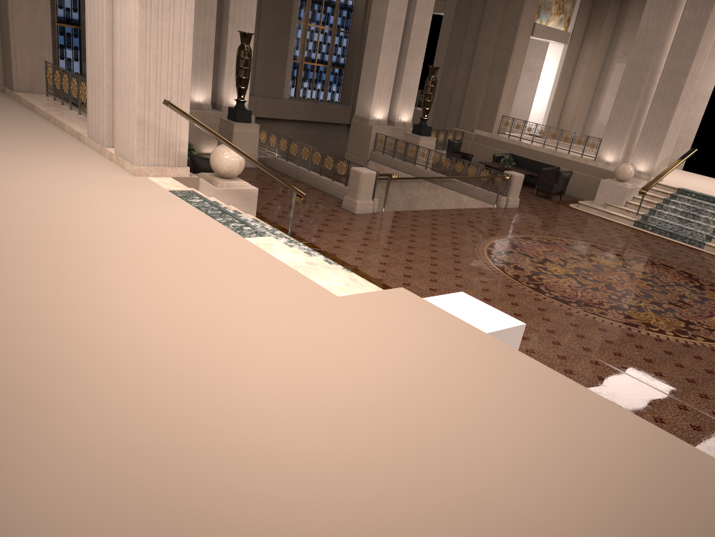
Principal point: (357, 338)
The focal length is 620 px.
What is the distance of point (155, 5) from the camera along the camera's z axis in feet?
23.3

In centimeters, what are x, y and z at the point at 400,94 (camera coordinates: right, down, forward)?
(127, -725, 1826)

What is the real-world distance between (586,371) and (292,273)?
3683 millimetres

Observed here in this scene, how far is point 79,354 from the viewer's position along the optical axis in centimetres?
367

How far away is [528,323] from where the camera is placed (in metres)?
8.16

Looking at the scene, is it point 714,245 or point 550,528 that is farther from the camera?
point 714,245

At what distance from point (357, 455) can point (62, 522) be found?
1.41m

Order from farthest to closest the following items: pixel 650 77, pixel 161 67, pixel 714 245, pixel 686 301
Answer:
pixel 650 77 → pixel 714 245 → pixel 686 301 → pixel 161 67

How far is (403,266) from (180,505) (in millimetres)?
7173

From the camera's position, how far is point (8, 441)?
2870 mm

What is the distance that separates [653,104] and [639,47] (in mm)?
1557

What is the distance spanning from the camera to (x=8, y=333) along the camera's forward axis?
376cm

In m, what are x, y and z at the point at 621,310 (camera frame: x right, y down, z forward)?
(4.01, -0.43, 9.32)

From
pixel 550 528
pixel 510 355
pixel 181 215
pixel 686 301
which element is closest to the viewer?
pixel 550 528

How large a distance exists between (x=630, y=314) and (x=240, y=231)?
608cm

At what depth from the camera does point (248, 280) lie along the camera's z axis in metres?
5.22

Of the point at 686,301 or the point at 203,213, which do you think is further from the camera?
the point at 686,301

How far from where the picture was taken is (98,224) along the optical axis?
5856 millimetres

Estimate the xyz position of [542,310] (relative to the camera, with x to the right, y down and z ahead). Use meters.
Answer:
(2.62, -0.41, 8.72)

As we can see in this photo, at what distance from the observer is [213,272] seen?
5.24 metres

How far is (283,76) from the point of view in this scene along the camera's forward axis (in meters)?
23.0

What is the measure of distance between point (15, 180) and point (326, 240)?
4632mm

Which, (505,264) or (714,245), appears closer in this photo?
(505,264)
